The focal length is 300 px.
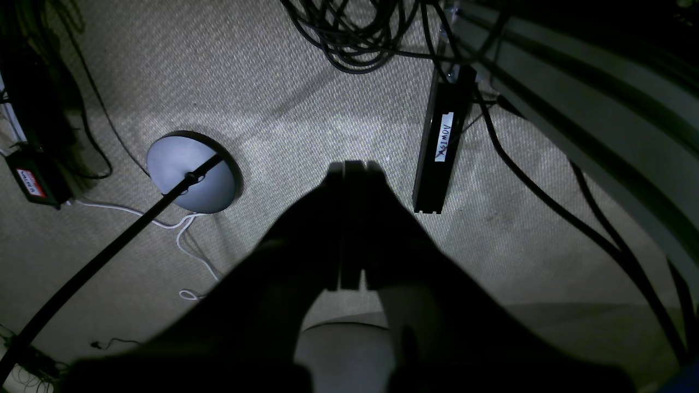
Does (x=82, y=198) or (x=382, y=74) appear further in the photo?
(x=82, y=198)

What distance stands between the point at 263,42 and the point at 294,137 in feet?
0.61

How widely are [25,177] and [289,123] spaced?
2.183ft

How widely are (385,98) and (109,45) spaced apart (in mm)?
556

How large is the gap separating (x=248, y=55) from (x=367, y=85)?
0.758 ft

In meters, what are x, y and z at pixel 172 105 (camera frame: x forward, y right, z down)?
(0.635, -0.393, -0.202)

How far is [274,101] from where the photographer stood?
0.60 meters

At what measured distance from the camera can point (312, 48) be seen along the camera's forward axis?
0.54m

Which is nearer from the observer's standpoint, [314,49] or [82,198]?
[314,49]

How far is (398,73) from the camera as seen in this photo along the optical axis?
54.8 cm

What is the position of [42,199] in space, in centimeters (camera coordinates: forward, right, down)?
(73.1, -78.7, -0.1)

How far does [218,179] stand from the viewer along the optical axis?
2.271 feet

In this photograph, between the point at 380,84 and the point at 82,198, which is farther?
the point at 82,198

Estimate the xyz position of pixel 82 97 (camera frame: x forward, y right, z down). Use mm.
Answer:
(648, -606, -227)

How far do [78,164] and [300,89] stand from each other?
638 mm

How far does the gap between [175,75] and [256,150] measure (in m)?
0.21

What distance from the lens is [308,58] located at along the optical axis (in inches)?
21.68

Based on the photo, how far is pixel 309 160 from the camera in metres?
0.67

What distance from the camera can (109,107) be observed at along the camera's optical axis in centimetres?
65.3

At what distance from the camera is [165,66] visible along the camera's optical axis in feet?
1.93

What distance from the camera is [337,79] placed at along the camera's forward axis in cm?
56.6
